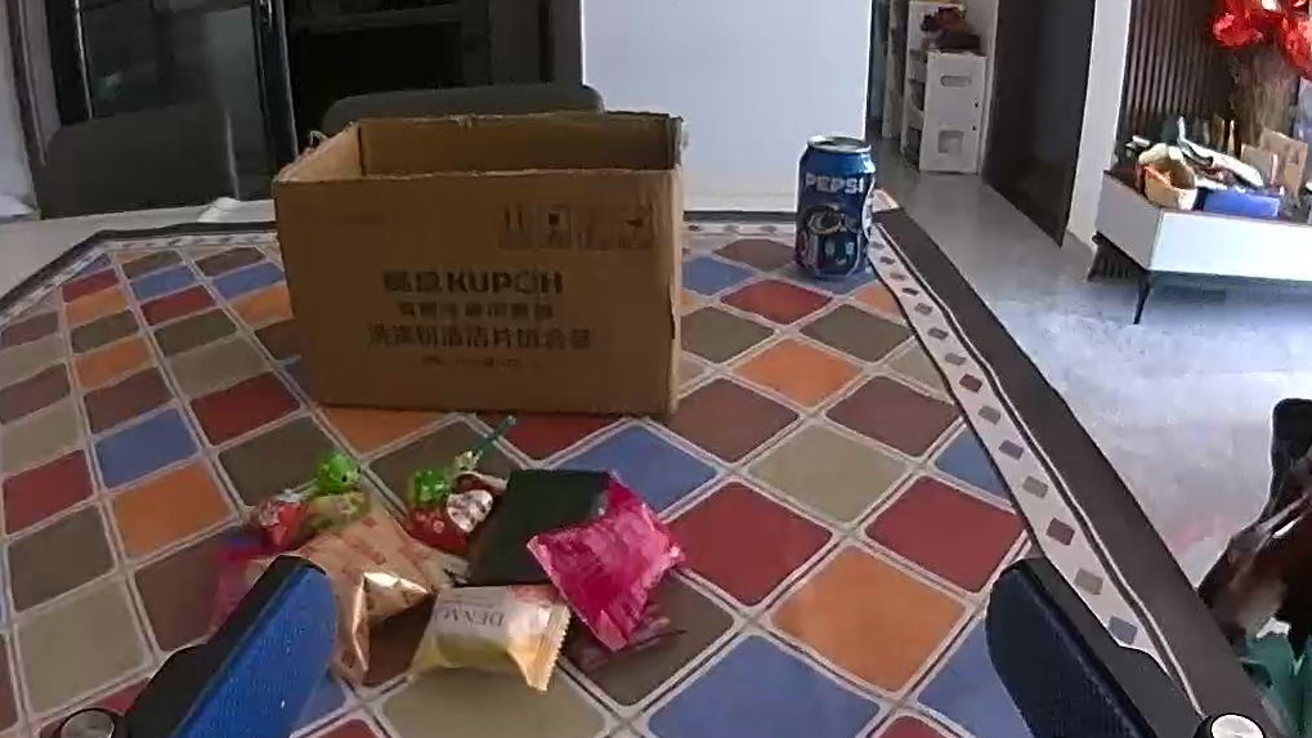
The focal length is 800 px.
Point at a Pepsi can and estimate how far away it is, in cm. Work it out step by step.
Pixel: (840, 168)
Opposite edges: (829, 277), (840, 136)
Span in the image = √((840 - 829)² + (277 - 136)²) = 141 px
True span ≈ 11.5 cm
Depth = focal length · true span / span in the image = 800 · 11.5 / 141 = 65.2 cm
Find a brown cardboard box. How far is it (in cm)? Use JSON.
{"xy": [460, 260], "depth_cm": 41.7}
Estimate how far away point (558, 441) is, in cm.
44.4
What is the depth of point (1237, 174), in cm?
200.9
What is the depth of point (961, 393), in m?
0.48
